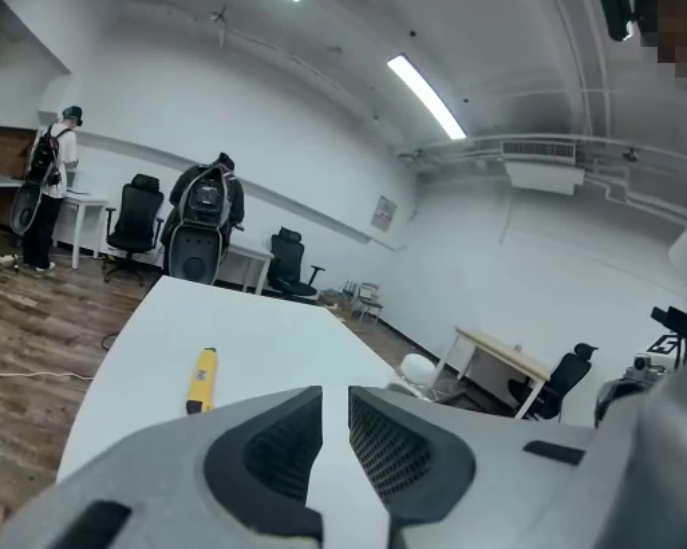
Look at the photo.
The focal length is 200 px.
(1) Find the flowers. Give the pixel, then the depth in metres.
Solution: not visible
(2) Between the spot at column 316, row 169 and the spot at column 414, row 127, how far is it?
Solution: 1.55m
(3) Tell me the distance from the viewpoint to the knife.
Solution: 0.22m
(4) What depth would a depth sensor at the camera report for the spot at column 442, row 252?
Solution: 3.10m
